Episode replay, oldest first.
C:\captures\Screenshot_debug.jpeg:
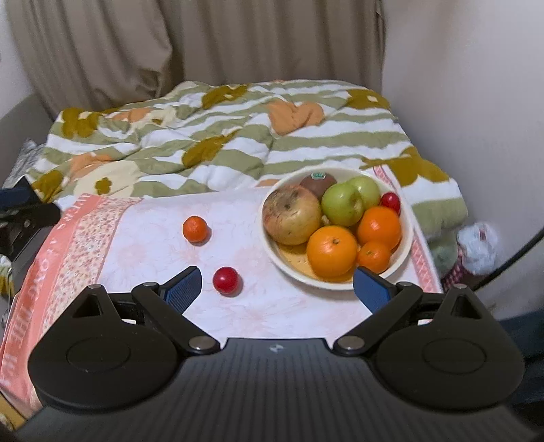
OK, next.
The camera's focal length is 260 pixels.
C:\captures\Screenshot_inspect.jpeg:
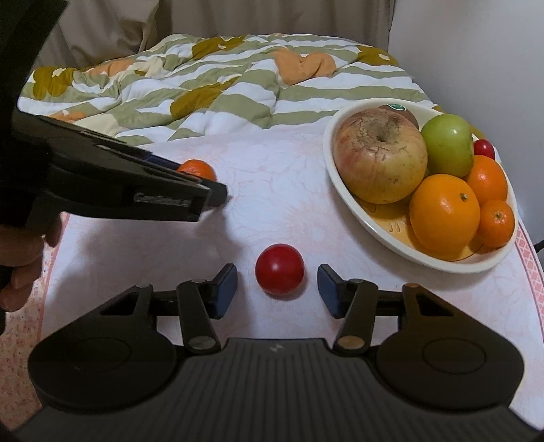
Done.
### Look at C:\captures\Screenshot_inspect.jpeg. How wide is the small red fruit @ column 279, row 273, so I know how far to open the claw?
About 3.1 centimeters, judging by the image.

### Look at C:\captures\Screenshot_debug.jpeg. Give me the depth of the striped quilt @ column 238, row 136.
Roughly 77.2 centimeters from the viewpoint.

